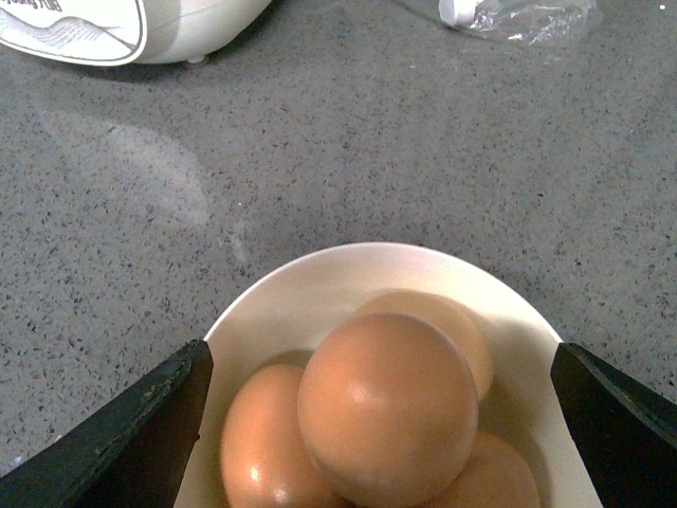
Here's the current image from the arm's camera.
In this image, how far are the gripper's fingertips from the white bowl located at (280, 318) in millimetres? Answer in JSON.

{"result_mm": 52}

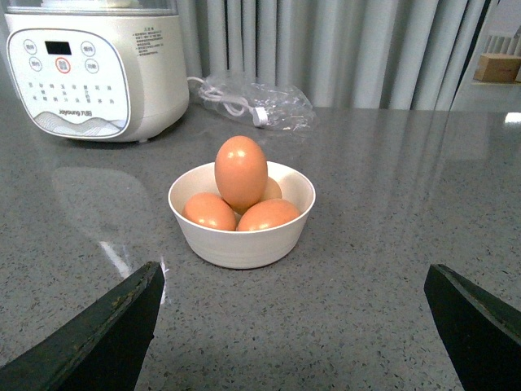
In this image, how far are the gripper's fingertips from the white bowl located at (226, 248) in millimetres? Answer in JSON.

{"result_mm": 135}

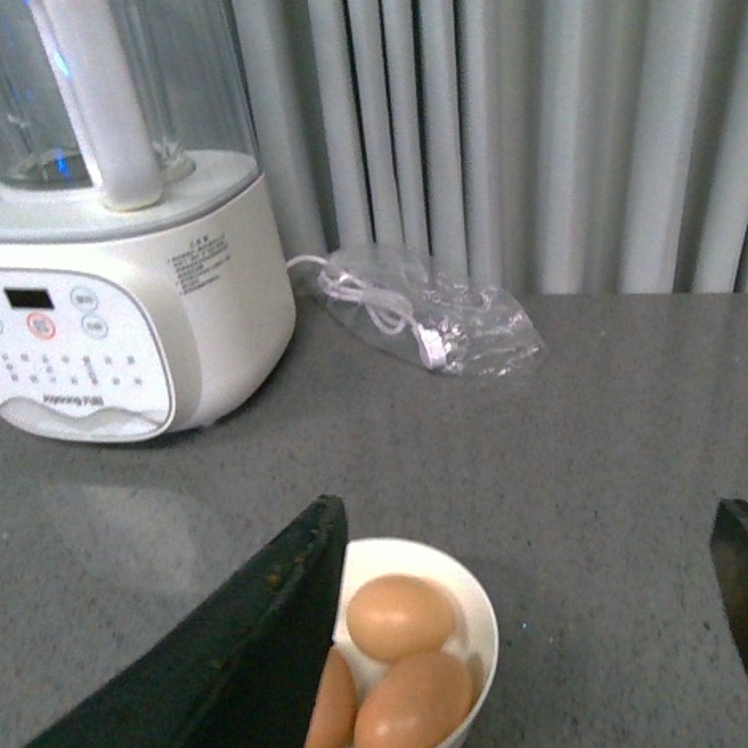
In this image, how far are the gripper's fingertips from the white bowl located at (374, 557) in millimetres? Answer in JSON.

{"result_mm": 244}

